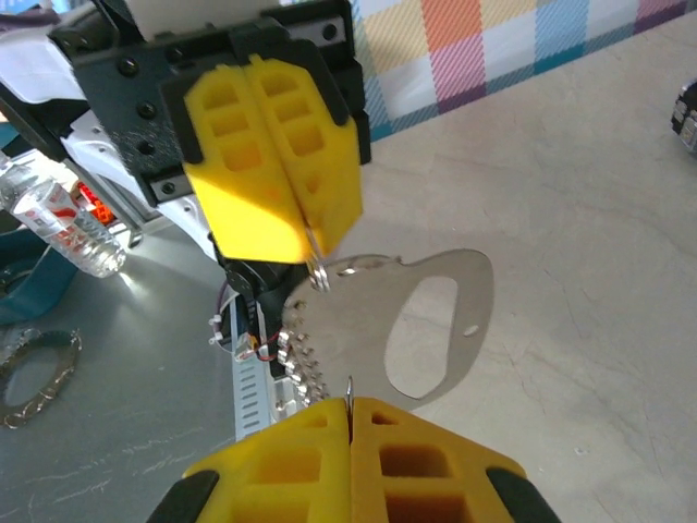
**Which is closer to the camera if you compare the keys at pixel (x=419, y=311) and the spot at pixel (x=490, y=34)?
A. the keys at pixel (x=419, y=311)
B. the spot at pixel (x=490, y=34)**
A

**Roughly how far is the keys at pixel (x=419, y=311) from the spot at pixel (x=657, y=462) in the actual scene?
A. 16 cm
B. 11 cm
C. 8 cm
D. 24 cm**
D

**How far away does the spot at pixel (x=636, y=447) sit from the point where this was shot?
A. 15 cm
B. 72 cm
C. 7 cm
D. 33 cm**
D

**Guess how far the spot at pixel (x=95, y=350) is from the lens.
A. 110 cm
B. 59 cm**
B

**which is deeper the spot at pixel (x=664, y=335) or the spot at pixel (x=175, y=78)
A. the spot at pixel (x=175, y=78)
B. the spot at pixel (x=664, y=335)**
B

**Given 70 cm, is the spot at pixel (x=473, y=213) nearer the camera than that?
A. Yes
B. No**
A

